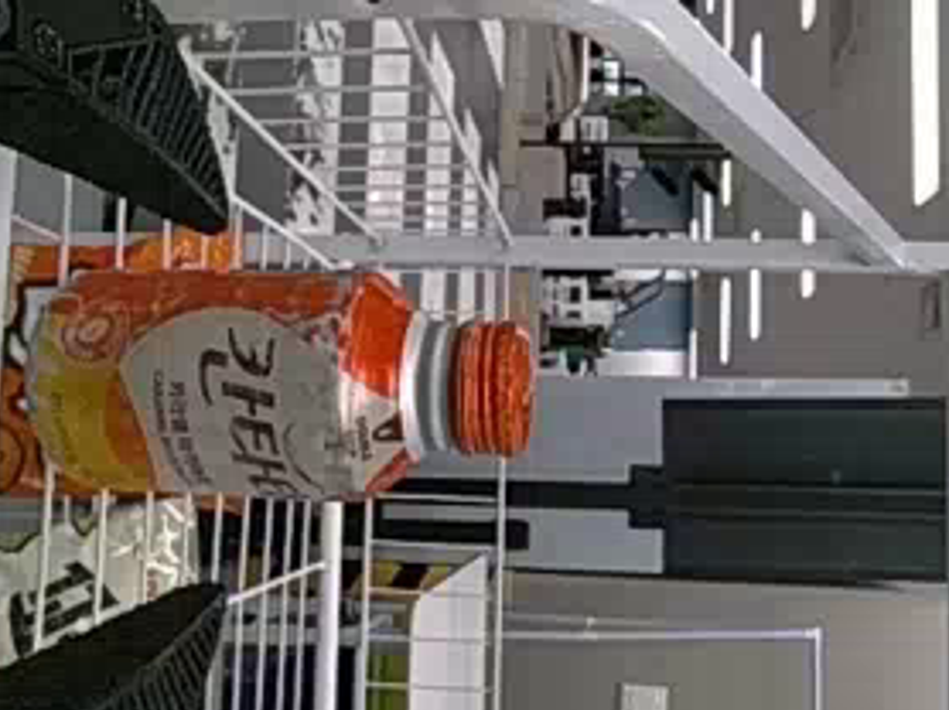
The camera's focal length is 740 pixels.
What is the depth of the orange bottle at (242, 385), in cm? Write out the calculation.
True size ~ 13.1 cm
Endpoints: (32, 385), (530, 385)
Apparent size = 530 - 32 = 498 px
Distance from the camera = focal length * true size / apparent size = 740 * 13.1 / 498 = 19.5 cm
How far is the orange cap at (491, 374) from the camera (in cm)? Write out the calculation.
True size ~ 3.4 cm
Endpoints: (491, 325), (491, 452)
Apparent size = 452 - 325 = 127 px
Distance from the camera = focal length * true size / apparent size = 740 * 3.4 / 127 = 19.8 cm
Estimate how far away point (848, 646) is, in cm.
192.0
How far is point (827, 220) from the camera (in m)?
0.32
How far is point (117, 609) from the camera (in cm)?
40.1
